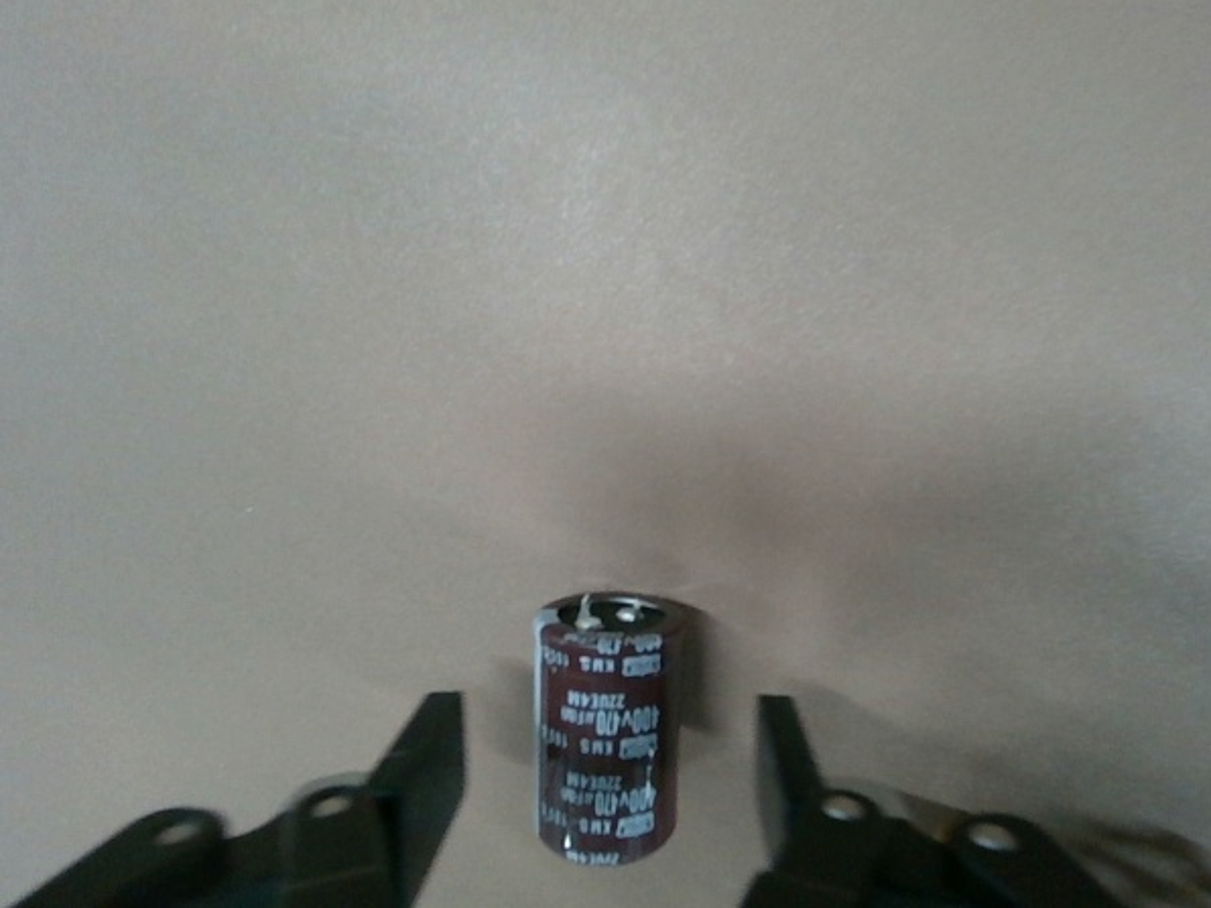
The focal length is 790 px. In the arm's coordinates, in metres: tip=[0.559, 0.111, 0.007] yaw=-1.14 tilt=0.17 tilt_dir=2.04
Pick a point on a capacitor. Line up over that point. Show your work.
Capacitor: pixel (606, 697)
Spot straight below the gripper: (607, 759)
Error right in the picture ≈ 0.005 m
Error up in the picture ≈ 0.020 m
Picture right, in the arm's axes = (cos(yaw), sin(yaw)) = (cos(-1.14), sin(-1.14)) = (0.418, -0.909)
Picture up, in the arm's axes = (-sin(yaw), cos(yaw)) = (0.909, 0.418)
Move = error right * picture right + error up * picture up = 0.005 * (0.418, -0.909) + 0.020 * (0.909, 0.418) = (0.020, 0.004) m
New position = tip + move = (0.559, 0.111) + (0.020, 0.004) = (0.579, 0.115) m
Distance to move = sqrt(0.020^2 + 0.004^2) = 0.02040 m
Already lined up (within 0.02 m)? 0.02040 >= 0.02, so no
